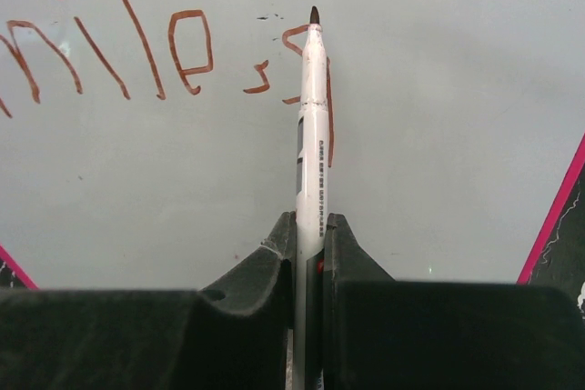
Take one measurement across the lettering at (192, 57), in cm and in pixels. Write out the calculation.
Physical span ≈ 3.4 cm
Opposite edges: (185, 11), (198, 92)
Apparent span = √((198 - 185)² + (92 - 11)²) = 82 px
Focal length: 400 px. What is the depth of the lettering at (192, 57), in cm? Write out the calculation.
Depth = focal length · physical span / apparent span = 400 · 3.4 / 82 = 16.6 cm
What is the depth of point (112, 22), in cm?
15.7
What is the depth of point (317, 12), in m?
0.146
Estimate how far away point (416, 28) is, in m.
0.156
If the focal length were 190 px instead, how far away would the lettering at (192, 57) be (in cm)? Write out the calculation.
Depth = focal length · physical span / apparent span = 190 · 3.4 / 82 = 7.9 cm
